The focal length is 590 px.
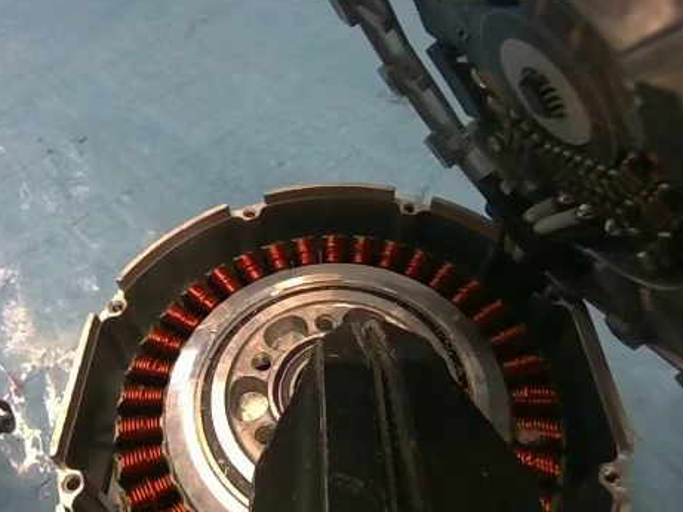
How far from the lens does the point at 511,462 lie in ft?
0.209

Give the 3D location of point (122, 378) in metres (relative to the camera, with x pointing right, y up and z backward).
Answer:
(-0.041, -0.023, -0.105)

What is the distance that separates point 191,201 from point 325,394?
118 mm

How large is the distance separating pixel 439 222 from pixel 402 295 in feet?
0.063

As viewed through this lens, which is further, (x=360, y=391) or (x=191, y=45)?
(x=191, y=45)

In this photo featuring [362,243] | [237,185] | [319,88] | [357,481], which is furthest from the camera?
[319,88]

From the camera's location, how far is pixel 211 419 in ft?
0.326

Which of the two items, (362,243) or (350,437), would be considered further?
(362,243)

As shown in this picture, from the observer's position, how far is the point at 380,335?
0.092 m

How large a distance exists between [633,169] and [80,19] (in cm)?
25.1

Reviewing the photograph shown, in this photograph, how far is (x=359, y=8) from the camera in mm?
94

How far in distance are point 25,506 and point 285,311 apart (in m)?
0.071

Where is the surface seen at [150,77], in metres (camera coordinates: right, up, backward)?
(-0.073, 0.068, -0.219)

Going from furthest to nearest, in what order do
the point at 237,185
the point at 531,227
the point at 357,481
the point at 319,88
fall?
the point at 319,88
the point at 237,185
the point at 531,227
the point at 357,481

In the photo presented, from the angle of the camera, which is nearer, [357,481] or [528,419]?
[357,481]

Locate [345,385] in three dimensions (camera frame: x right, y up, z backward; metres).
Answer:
(0.001, -0.017, -0.075)

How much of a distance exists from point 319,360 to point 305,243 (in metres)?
0.041

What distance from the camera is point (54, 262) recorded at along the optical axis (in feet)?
0.524

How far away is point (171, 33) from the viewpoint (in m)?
0.241

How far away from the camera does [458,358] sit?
10.6 cm

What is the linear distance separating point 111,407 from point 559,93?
0.086 m

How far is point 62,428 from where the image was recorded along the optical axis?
0.297 ft

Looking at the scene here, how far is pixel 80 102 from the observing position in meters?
0.209
